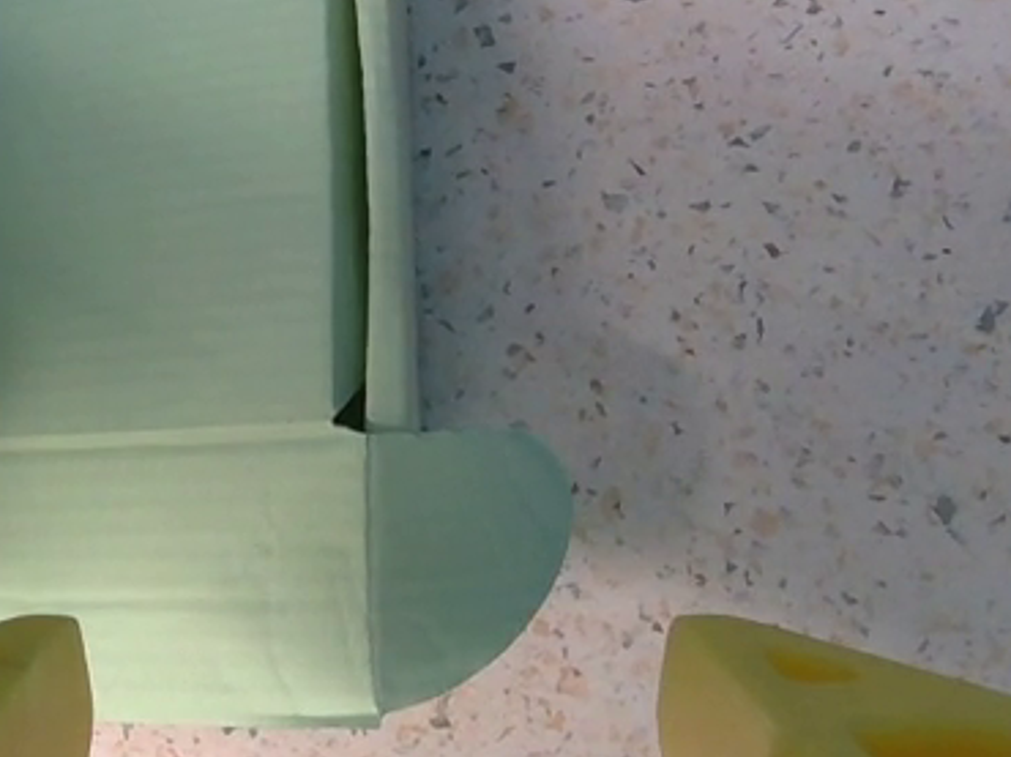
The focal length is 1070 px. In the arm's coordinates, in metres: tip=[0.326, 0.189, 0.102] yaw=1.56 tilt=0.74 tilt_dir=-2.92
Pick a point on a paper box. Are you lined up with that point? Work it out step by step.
Paper box: pixel (80, 233)
Going straight down, the gripper lands at: (453, 625)
Gap right in the picture ~ -0.055 m
Gap up in the picture ~ 0.056 m
Picture right, in the arm's axes = (cos(yaw), sin(yaw)) = (cos(1.56), sin(1.56)) = (0.011, 1.000)
Picture up, in the arm's axes = (-sin(yaw), cos(yaw)) = (-1.000, 0.011)
Move = gap right * picture right + gap up * picture up = -0.055 * (0.011, 1.000) + 0.056 * (-1.000, 0.011) = (-0.057, -0.054) m
Target = tip + move = (0.326, 0.189) + (-0.057, -0.054) = (0.269, 0.135) m
Distance to move = sqrt((-0.057)**2 + (-0.054)**2) = 0.079 m
Lined up (within 0.02 m)? 0.079 >= 0.02, so no
